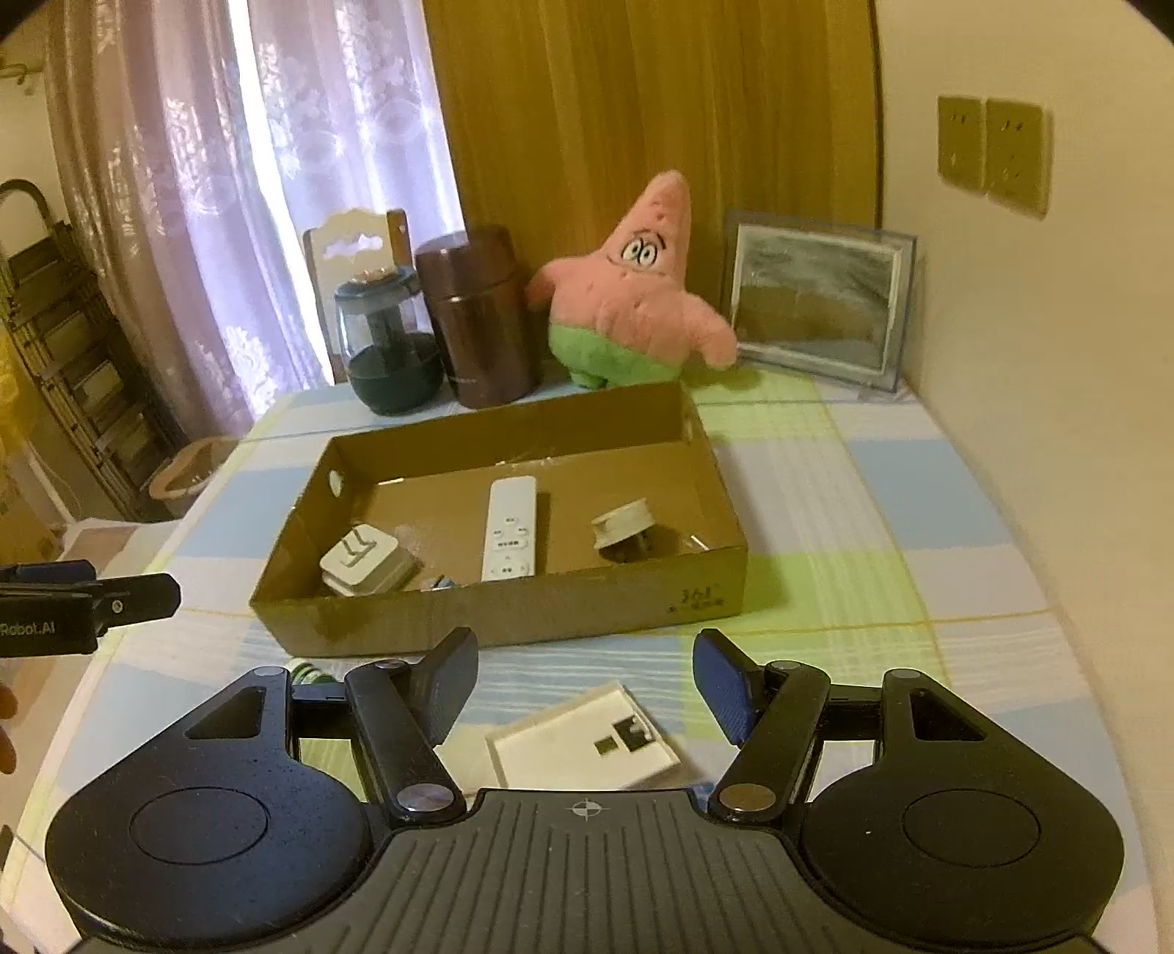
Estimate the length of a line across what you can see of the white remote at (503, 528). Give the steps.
Physical size ≈ 4.0 cm
Endpoints: (486, 528), (536, 529)
Size in pixels = √((536 − 486)² + (529 − 528)²) = 50 px
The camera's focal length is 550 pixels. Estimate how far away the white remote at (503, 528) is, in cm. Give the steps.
Distance = focal length × physical size ÷ size in pixels = 550 × 4.0 ÷ 50 = 44.0 cm
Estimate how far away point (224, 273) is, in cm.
137.3
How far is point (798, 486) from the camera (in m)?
0.438
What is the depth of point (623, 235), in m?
0.534
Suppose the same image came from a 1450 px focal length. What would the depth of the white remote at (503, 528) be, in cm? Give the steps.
Distance = focal length × physical size ÷ size in pixels = 1450 × 4.0 ÷ 50 = 116.0 cm
